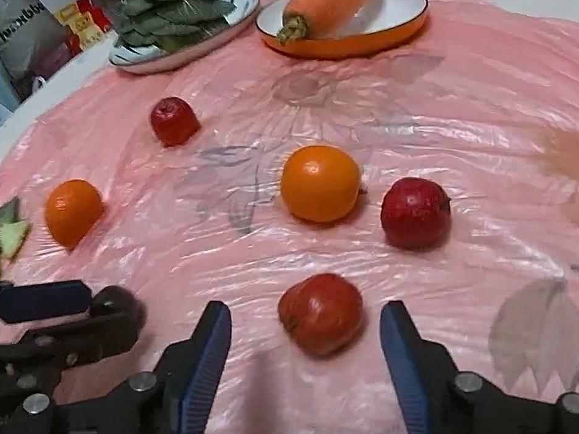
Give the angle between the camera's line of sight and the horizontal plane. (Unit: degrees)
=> 50
